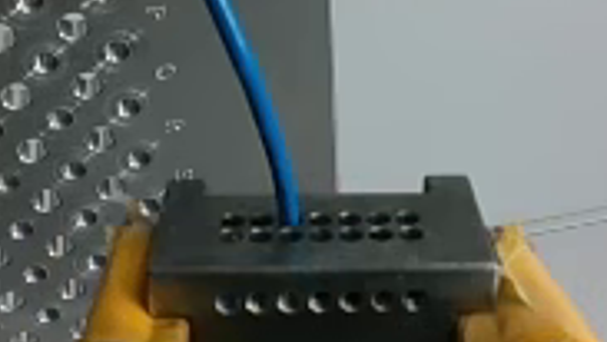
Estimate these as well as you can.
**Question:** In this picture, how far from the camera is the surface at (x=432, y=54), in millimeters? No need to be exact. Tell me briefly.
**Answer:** The depth of the surface at (x=432, y=54) is 1118 mm.

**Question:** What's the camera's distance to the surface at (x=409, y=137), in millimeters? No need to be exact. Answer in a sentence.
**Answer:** The z-distance from the camera to the surface at (x=409, y=137) is 1200 mm.

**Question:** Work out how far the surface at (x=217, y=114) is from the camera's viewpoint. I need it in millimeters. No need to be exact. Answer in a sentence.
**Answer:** Measured from the camera, the surface at (x=217, y=114) is 302 mm away.

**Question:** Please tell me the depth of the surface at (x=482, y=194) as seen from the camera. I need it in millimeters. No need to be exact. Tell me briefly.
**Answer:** The depth at the surface at (x=482, y=194) is 1293 mm.

